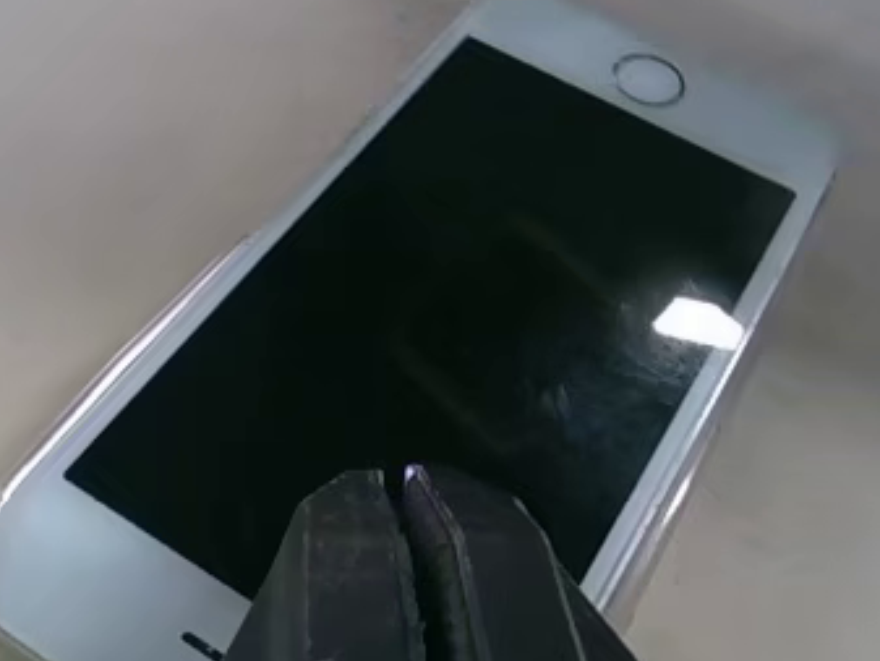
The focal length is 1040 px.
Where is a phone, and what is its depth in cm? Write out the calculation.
Pixel: (554, 335)
Endpoints: (254, 236), (620, 605)
Span in pixels = √((620 - 254)² + (605 - 236)²) = 520 px
Real span ≈ 5.9 cm
Depth = focal length × real span / span in pixels = 1040 × 5.9 / 520 = 11.8 cm
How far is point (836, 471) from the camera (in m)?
0.122
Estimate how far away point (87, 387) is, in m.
0.116
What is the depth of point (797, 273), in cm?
13.8
